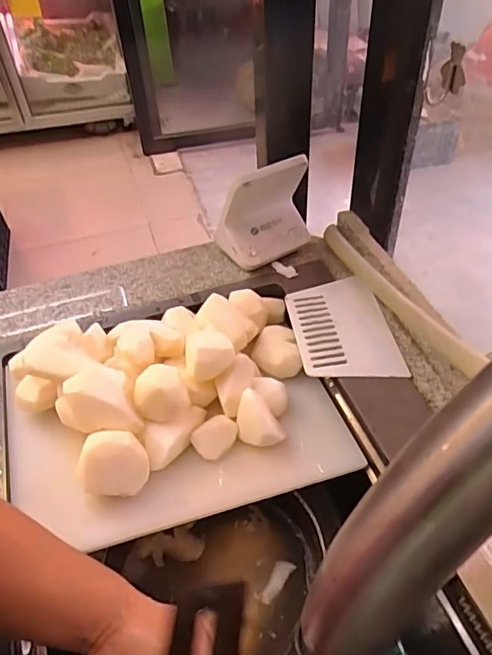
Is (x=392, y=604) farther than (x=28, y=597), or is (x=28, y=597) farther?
(x=28, y=597)

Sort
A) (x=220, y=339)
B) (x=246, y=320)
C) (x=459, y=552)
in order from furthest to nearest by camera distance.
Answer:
(x=246, y=320)
(x=220, y=339)
(x=459, y=552)

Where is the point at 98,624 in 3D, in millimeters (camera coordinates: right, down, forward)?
(-108, 219, 376)

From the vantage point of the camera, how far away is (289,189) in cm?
74.4

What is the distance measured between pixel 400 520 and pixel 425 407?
0.484 metres

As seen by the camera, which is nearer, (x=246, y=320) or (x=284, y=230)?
(x=246, y=320)

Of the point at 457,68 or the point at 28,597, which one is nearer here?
the point at 28,597

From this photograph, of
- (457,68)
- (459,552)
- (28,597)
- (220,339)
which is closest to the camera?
(459,552)

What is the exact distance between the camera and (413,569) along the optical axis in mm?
119

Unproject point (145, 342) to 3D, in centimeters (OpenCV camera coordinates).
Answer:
(-11.6, 1.8, 61.0)

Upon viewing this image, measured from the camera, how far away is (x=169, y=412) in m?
0.563

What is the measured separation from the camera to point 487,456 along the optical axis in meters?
0.109

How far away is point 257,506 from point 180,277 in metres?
0.355

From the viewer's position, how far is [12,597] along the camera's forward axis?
374mm

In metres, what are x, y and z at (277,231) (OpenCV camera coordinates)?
(0.049, -0.144, 0.787)

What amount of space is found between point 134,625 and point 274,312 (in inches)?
17.77

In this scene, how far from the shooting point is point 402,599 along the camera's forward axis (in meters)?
0.125

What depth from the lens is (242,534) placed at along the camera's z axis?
2.081 ft

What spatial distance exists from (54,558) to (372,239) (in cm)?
55.4

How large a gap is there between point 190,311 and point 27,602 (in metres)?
0.413

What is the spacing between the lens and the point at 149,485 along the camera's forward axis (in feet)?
1.820

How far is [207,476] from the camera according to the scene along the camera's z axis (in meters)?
0.567

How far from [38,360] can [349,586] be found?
0.533 metres
